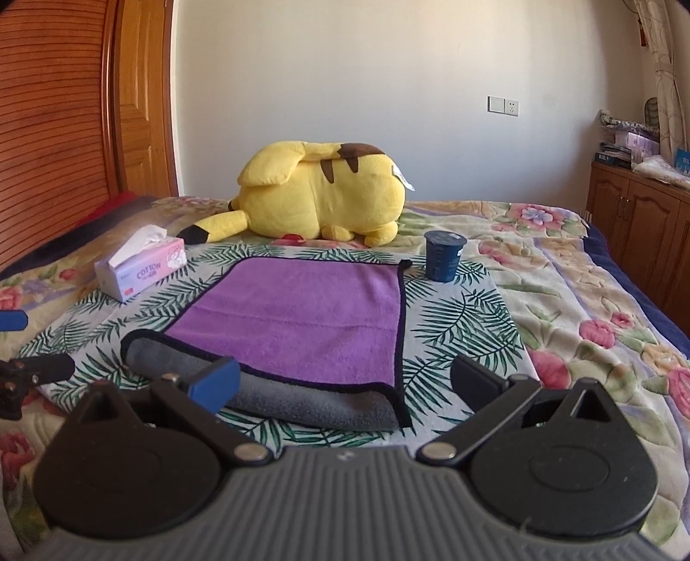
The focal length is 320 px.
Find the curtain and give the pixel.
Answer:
[663,86]

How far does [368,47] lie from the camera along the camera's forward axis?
47.91 inches

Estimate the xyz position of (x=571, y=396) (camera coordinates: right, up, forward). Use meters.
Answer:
(0.063, -0.031, 0.069)

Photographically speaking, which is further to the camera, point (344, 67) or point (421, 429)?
point (344, 67)

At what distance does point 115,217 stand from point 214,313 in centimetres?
62.5

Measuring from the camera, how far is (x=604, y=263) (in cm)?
57.4

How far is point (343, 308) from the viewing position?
0.38m

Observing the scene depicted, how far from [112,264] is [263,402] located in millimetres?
316

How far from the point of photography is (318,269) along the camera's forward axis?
0.48 m

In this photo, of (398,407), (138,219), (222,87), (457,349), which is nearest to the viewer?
(398,407)

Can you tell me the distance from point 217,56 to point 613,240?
87.21 inches

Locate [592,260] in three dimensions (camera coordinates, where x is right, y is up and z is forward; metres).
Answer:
(0.577, 0.054, 0.587)

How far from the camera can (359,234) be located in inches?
26.01

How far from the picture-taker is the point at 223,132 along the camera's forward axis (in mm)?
1523

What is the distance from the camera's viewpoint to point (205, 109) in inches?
57.98

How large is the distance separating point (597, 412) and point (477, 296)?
37.4 centimetres

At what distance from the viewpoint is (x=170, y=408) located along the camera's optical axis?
0.07 meters

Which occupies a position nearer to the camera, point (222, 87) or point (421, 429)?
point (421, 429)
